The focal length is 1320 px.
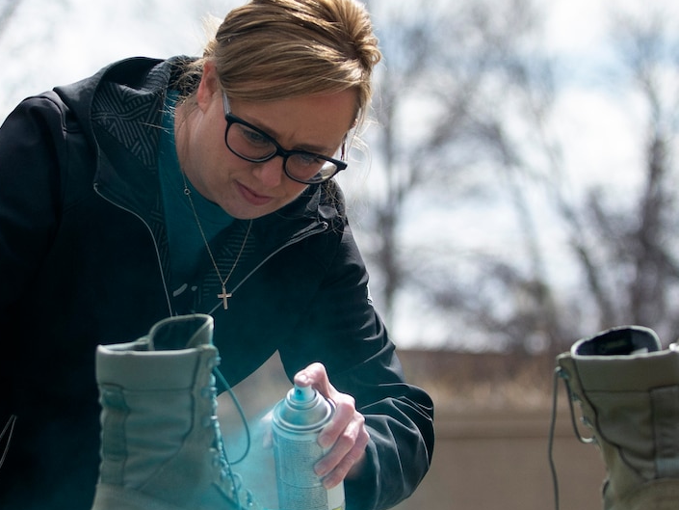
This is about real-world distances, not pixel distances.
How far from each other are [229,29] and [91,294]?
52cm

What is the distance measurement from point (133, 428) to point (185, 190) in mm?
755

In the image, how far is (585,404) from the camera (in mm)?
1830

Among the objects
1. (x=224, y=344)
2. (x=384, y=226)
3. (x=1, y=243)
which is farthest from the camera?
(x=384, y=226)

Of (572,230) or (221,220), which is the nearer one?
(221,220)

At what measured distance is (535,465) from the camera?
981 cm

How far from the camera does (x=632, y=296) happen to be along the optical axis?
19.6m

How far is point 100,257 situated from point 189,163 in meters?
0.24

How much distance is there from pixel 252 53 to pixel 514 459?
26.0 ft

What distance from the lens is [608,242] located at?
19586 millimetres

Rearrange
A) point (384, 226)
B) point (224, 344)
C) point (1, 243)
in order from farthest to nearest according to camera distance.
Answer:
1. point (384, 226)
2. point (224, 344)
3. point (1, 243)

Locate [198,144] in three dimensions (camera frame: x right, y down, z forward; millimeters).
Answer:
(-251, -197, 2330)

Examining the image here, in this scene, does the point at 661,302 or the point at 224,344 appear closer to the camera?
the point at 224,344

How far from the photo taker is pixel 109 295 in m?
2.31

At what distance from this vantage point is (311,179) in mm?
2340

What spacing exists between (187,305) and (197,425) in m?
0.68

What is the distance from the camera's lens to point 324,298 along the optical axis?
2.61 m

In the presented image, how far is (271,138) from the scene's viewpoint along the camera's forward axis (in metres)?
2.21

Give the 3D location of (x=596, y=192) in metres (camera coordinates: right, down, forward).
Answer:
(3.74, -0.93, 19.55)

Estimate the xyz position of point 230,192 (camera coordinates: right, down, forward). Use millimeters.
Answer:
(-194, -111, 2333)

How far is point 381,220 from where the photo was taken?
18783 mm

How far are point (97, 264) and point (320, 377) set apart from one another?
46 cm

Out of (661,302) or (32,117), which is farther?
(661,302)
